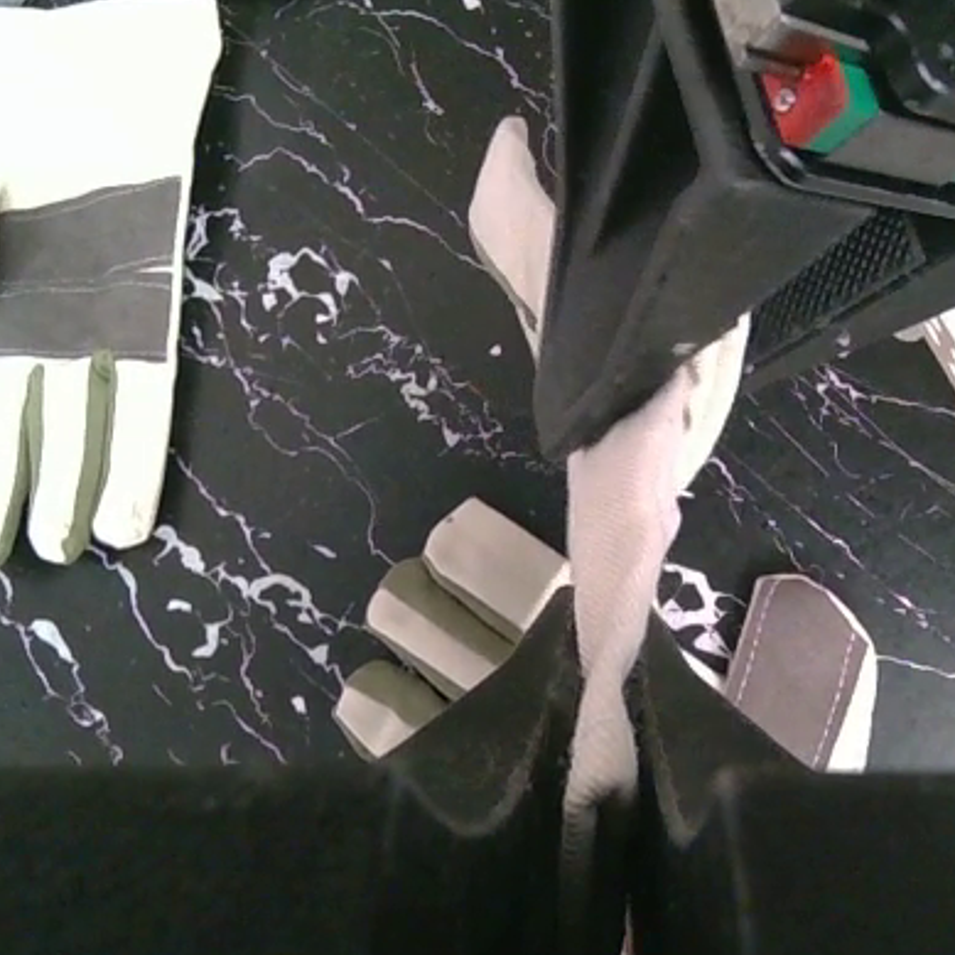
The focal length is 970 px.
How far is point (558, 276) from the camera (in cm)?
15.3
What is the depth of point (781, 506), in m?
0.332
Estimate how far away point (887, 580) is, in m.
0.321
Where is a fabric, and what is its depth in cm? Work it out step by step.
Pixel: (42, 371)
Endpoints: (26, 498), (91, 3)
Size in the image = √((91 - 26)² + (498 - 3)²) = 499 px
Real size ≈ 21.8 cm
Depth = focal length · real size / size in the image = 970 · 21.8 / 499 = 42.4 cm
